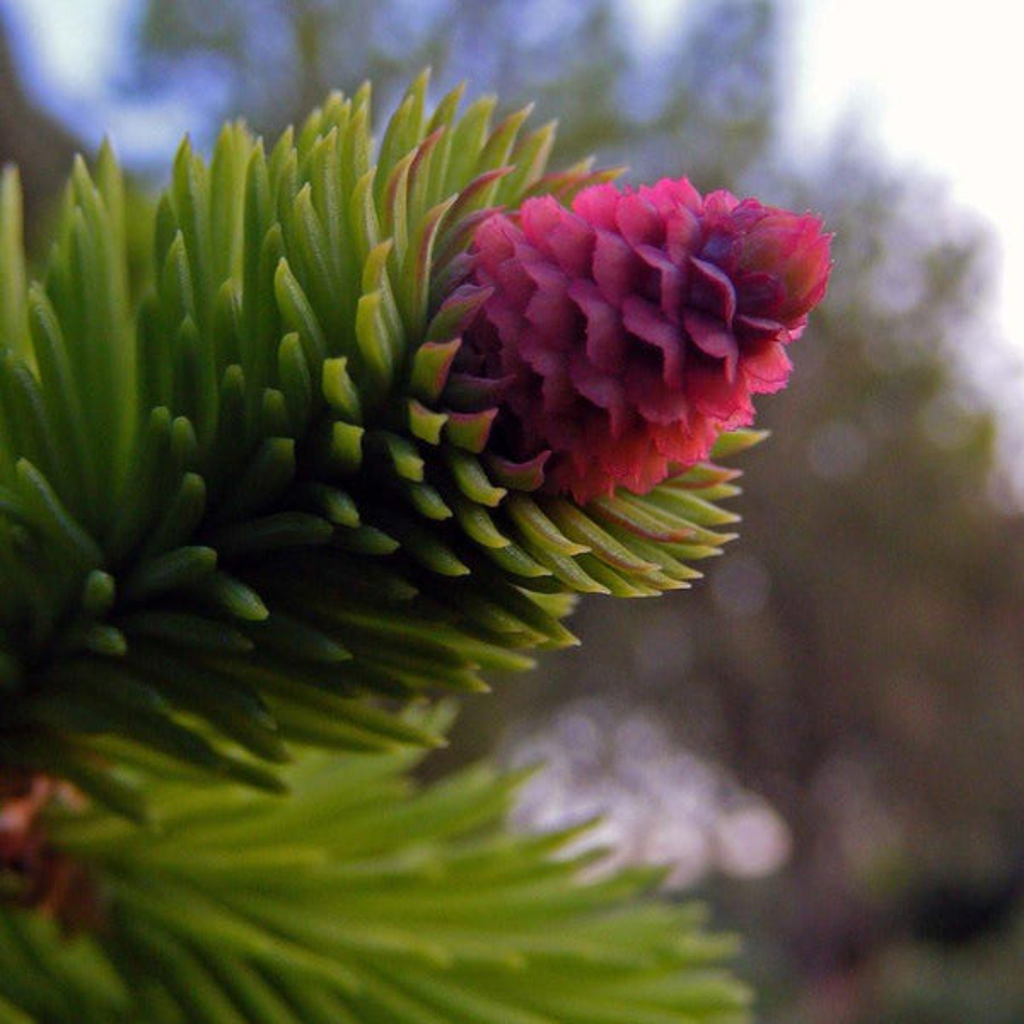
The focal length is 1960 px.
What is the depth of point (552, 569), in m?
0.132
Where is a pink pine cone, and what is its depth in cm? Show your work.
Pixel: (637, 326)
Endpoints: (504, 391), (828, 238)
Size in pixels = sqrt((828 - 504)**2 + (391 - 238)**2) = 358 px
Physical size ~ 2.3 cm
Distance = focal length * physical size / size in pixels = 1960 * 2.3 / 358 = 12.6 cm
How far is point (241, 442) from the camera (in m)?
0.137
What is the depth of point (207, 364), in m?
0.137
